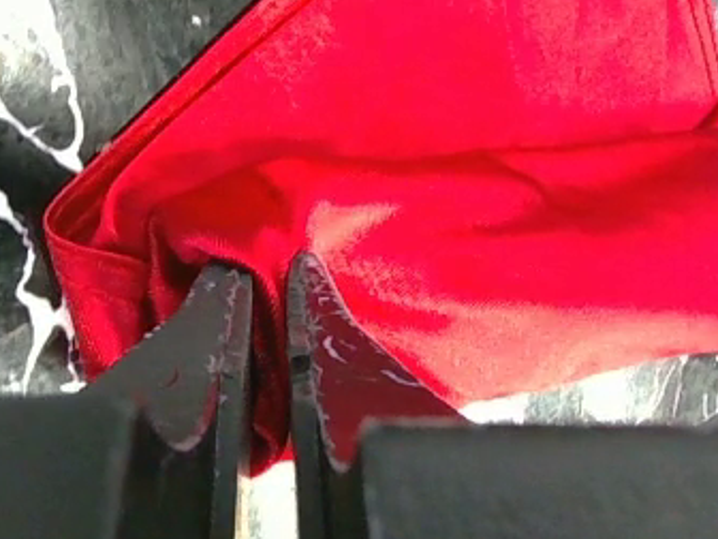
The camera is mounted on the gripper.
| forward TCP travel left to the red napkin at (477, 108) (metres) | 0.05 |
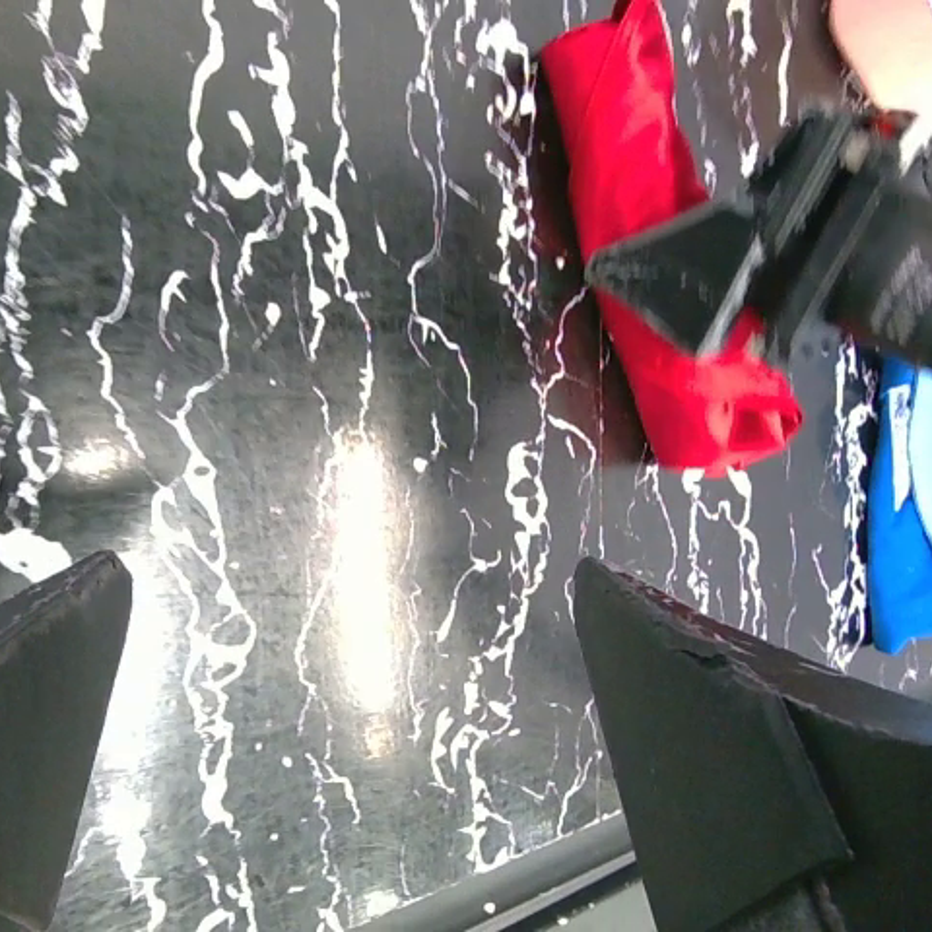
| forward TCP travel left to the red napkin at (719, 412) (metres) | 0.17 |
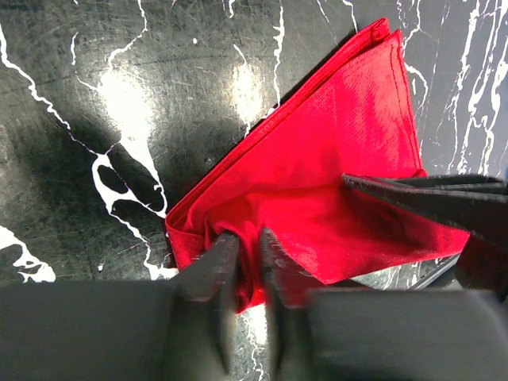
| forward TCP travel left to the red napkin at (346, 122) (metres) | 0.07 |
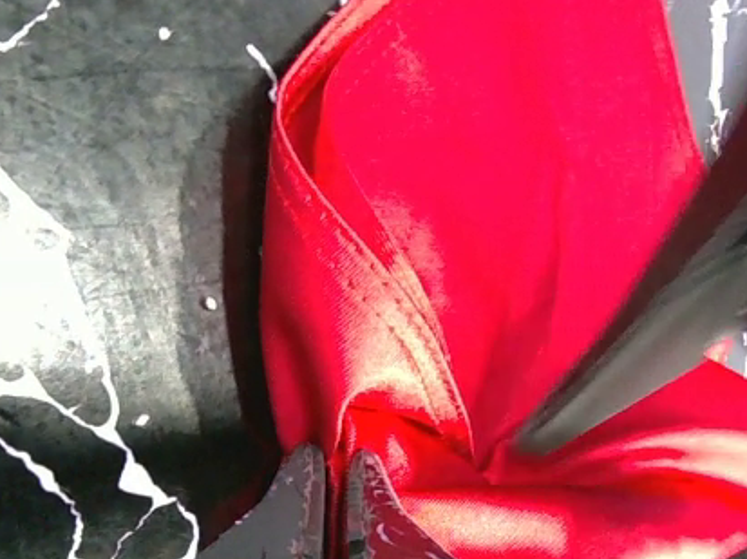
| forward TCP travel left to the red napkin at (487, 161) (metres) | 0.08 |
